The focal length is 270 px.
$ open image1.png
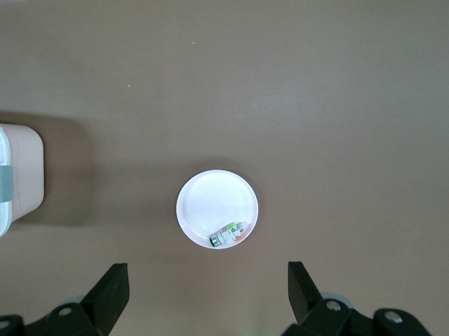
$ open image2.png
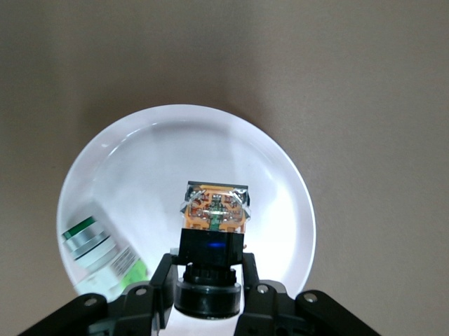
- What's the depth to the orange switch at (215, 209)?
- about 0.146m
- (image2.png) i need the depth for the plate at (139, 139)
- about 0.198m
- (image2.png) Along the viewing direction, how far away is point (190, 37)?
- about 0.190m
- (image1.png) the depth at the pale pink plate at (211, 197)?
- about 0.622m
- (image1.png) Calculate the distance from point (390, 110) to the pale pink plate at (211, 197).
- about 0.441m
